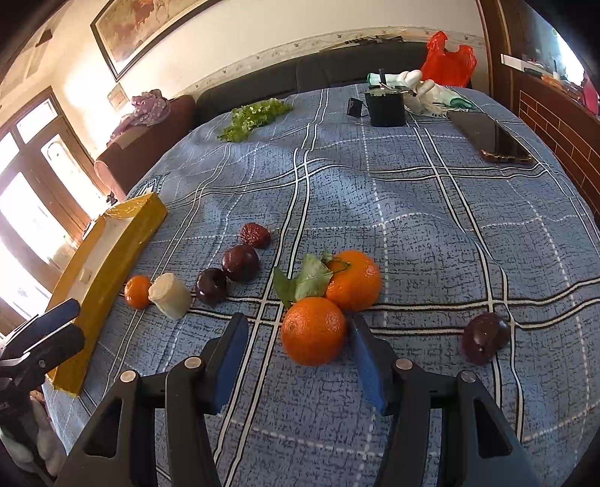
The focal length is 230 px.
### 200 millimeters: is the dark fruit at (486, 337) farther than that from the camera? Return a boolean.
False

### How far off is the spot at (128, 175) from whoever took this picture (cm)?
Its depth is about 106.6 centimeters.

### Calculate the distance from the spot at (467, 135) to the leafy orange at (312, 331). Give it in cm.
About 29.6 centimeters apart.

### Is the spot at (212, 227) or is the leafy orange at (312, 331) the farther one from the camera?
Farther: the spot at (212, 227)

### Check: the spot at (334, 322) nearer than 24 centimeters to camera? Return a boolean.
True

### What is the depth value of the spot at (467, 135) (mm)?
Roughly 199 millimeters from the viewpoint.

